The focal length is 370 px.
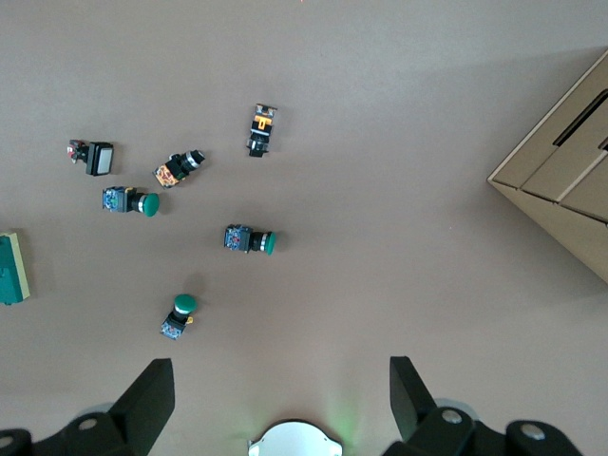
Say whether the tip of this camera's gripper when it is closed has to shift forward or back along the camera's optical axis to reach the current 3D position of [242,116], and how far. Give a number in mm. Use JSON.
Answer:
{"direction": "forward", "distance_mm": 391}

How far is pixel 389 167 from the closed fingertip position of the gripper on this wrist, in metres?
0.460

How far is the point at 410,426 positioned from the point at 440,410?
0.017 meters

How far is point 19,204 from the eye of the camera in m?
0.604

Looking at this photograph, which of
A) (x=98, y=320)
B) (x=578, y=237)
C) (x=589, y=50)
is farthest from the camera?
(x=98, y=320)

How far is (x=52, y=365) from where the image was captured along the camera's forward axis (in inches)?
27.57

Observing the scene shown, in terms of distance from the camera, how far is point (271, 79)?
538mm

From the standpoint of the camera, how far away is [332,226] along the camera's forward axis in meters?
0.604

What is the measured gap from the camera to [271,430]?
0.721 m

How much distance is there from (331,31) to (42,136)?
47.1 centimetres

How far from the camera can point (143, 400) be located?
12.1 cm

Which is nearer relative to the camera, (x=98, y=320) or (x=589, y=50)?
(x=589, y=50)

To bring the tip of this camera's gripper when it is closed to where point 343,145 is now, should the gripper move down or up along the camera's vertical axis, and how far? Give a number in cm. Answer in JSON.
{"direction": "up", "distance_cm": 18.8}

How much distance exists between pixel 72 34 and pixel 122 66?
7.9 cm

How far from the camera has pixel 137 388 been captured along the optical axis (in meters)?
0.124

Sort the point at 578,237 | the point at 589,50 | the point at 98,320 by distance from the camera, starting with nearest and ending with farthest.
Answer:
1. the point at 578,237
2. the point at 589,50
3. the point at 98,320

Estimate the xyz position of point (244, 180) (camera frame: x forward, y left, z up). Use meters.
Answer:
(0.584, 0.098, 0.079)

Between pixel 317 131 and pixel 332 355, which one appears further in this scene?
pixel 332 355

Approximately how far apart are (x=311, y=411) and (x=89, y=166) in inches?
23.14

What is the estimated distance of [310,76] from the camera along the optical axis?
0.536 metres

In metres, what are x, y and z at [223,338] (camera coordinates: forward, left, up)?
(0.673, 0.152, -0.200)

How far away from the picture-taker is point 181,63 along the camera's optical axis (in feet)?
1.754

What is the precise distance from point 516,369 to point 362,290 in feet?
1.095

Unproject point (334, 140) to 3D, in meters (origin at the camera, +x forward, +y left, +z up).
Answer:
(0.562, -0.044, 0.137)

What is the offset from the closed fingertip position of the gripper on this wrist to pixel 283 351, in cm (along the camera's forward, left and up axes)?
(51.4, 3.1, -16.5)

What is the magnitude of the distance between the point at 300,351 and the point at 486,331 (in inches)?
13.31

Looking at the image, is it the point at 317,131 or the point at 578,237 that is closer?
the point at 578,237
